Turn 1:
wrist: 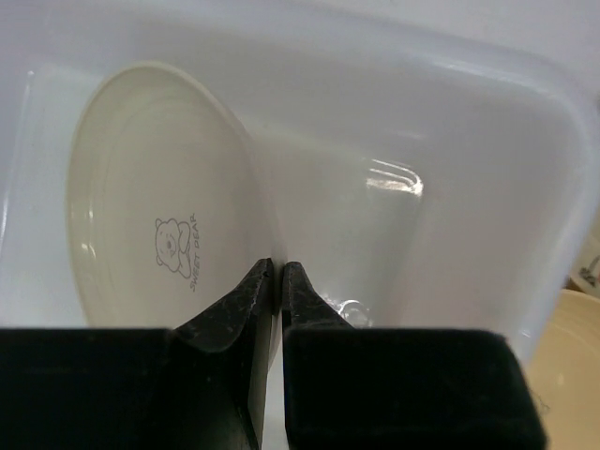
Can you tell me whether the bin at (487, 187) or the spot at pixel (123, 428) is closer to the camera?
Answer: The spot at pixel (123, 428).
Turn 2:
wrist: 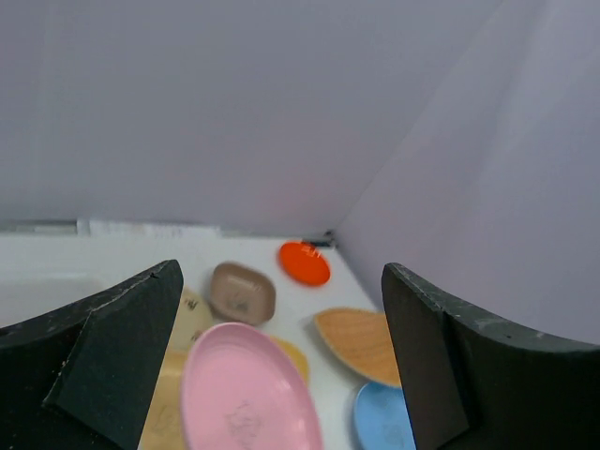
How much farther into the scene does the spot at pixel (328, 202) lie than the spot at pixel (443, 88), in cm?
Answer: 15.8 centimeters.
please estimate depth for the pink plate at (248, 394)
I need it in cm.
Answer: 39.8 centimeters.
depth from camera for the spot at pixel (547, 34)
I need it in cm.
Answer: 75.0 centimeters.
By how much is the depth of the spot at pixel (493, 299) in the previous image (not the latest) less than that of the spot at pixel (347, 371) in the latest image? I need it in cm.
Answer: 51.0 centimeters.
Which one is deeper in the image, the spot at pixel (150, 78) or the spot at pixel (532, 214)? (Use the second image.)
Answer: The spot at pixel (532, 214).
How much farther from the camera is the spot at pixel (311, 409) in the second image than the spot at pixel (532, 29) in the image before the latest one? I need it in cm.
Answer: 18.0 centimeters.
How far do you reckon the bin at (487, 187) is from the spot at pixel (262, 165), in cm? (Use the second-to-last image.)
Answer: 16.4 centimeters.
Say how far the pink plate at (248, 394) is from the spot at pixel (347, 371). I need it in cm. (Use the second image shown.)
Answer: 43.1 centimeters.
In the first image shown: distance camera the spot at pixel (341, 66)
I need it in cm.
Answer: 26.6 centimeters.
